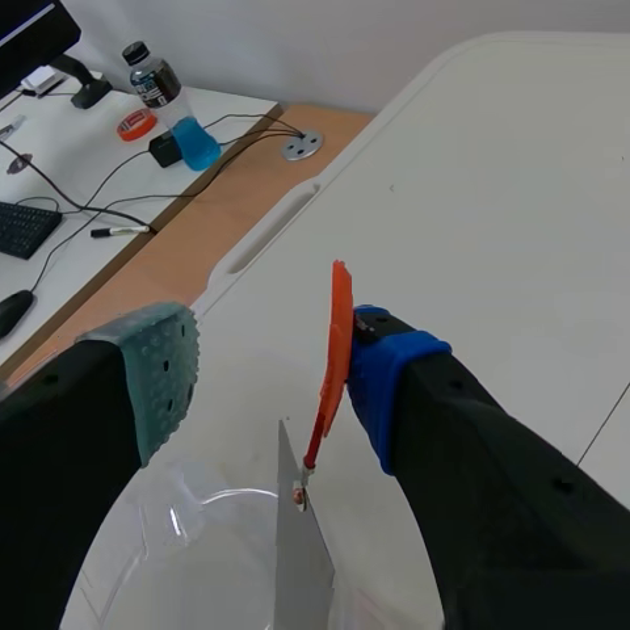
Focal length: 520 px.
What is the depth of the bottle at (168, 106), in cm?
87.2
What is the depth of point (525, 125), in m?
0.374
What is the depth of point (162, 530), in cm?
19.2
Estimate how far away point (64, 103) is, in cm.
143.8
